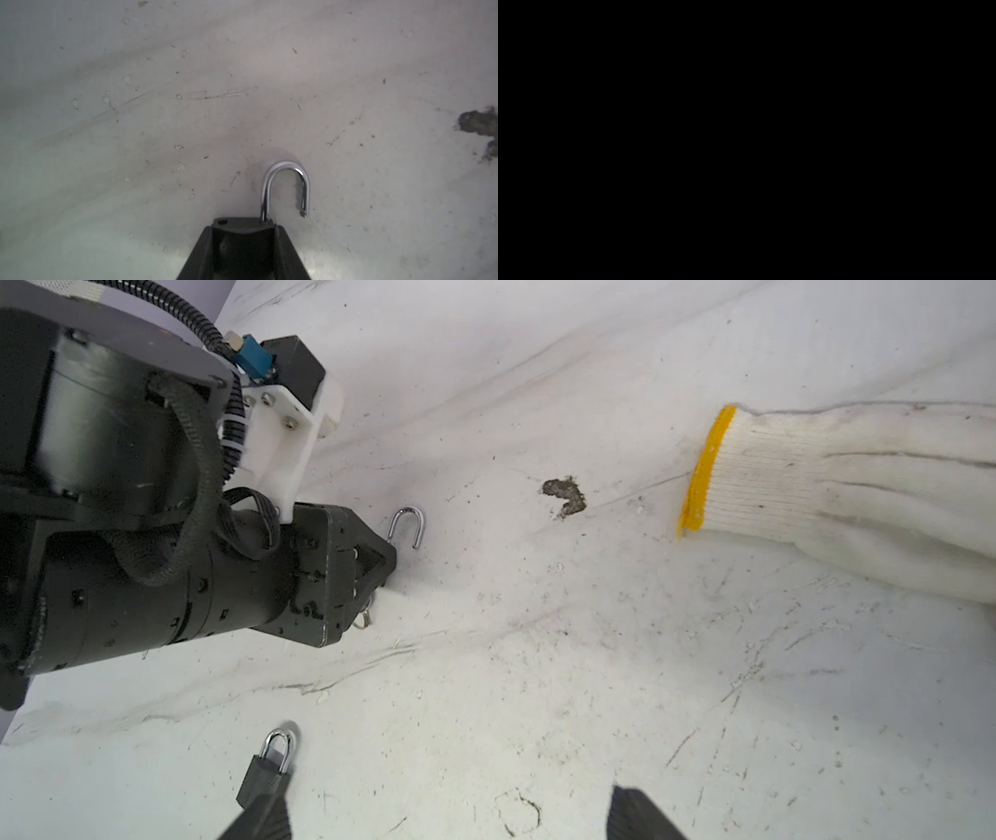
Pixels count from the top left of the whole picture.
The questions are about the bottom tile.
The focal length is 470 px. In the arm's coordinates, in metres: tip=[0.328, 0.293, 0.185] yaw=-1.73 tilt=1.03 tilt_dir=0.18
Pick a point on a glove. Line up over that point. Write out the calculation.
Glove: at (869, 504)
Spot straight below the gripper: (605, 807)
Gap right in the image ≈ 0.133 m
Gap up in the image ≈ 0.109 m
Image right, in the arm's axes = (cos(yaw), sin(yaw)) = (cos(-1.73), sin(-1.73)) = (-0.159, -0.987)
Image up, in the arm's axes = (-sin(yaw), cos(yaw)) = (0.987, -0.159)
Move = gap right × image right + gap up × image up = 0.133 × (-0.159, -0.987) + 0.109 × (0.987, -0.159) = (0.086, -0.149) m
Target = tip + move = (0.328, 0.293) + (0.086, -0.149) = (0.414, 0.144) m
Length of the move = √(0.086² + (-0.149)²) = 0.172 m
Already lined up (within 0.02 m)? 0.172 ≥ 0.02, so no
